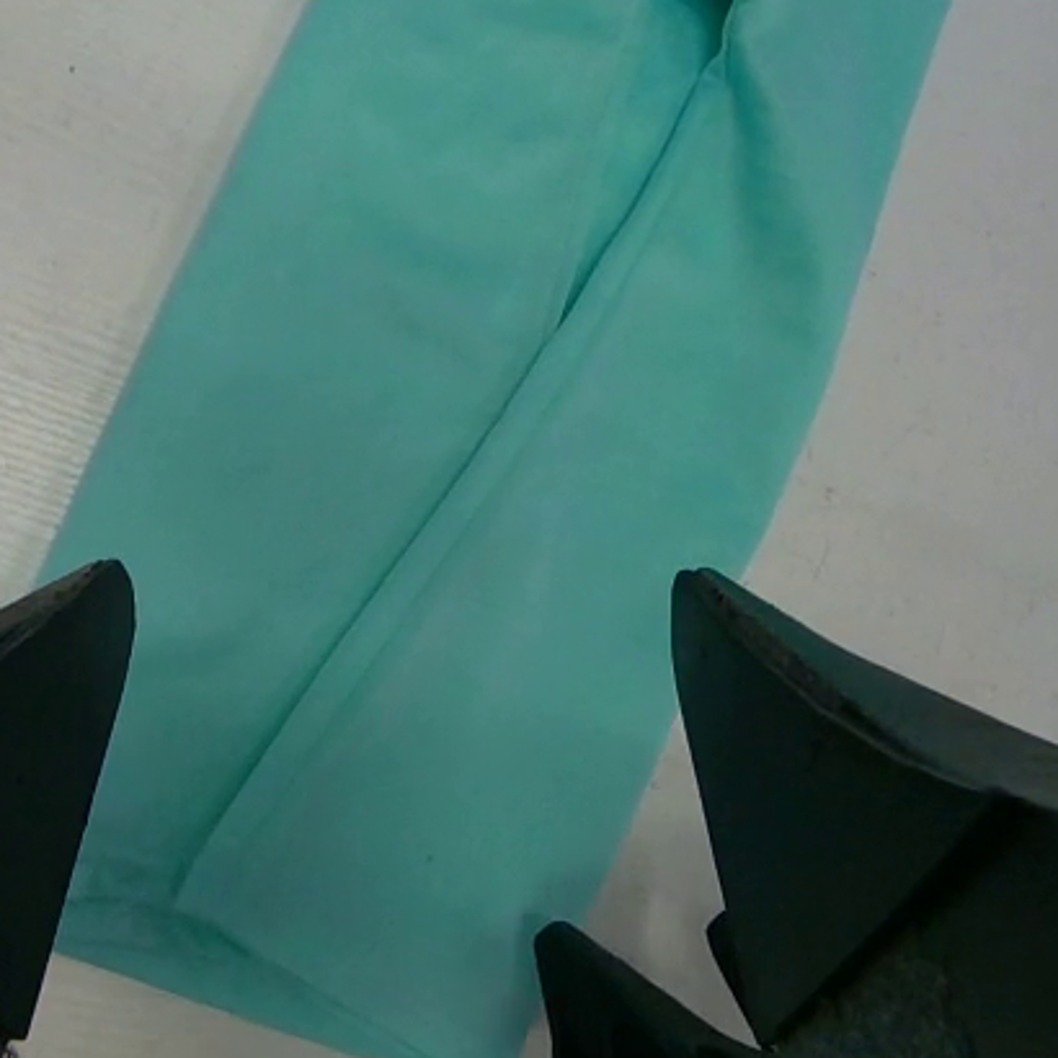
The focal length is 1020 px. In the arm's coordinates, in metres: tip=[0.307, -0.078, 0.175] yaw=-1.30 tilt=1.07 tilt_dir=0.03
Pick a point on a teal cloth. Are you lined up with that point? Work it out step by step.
Teal cloth: pixel (486, 354)
Spot straight below the gripper: (208, 591)
Gap right in the picture ~ 0.086 m
Gap up in the picture ~ 0.079 m
Picture right, in the arm's axes = (cos(yaw), sin(yaw)) = (cos(-1.30), sin(-1.30)) = (0.267, -0.964)
Picture up, in the arm's axes = (-sin(yaw), cos(yaw)) = (0.964, 0.267)
Move = gap right * picture right + gap up * picture up = 0.086 * (0.267, -0.964) + 0.079 * (0.964, 0.267) = (0.099, -0.062) m
Target = tip + move = (0.307, -0.078) + (0.099, -0.062) = (0.406, -0.140) m
Length of the move = sqrt(0.099**2 + (-0.062)**2) = 0.117 m
Lined up (within 0.02 m)? 0.117 >= 0.02, so no
